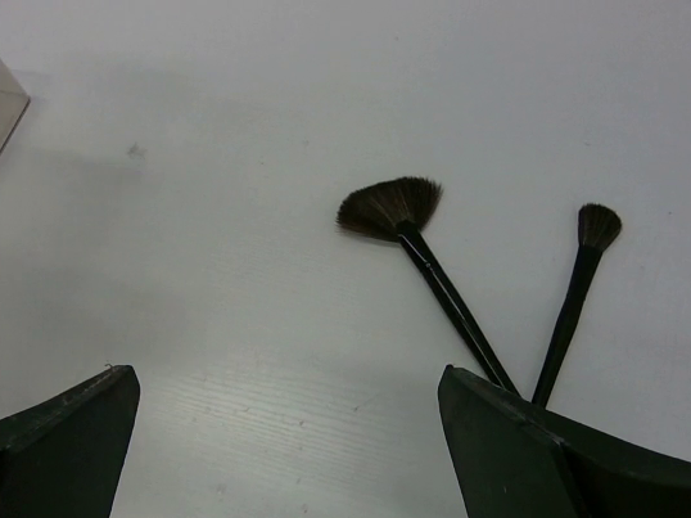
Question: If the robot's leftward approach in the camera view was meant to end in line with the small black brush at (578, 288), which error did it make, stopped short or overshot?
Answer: Overshot

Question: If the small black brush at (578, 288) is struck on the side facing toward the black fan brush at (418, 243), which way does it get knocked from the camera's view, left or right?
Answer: Right

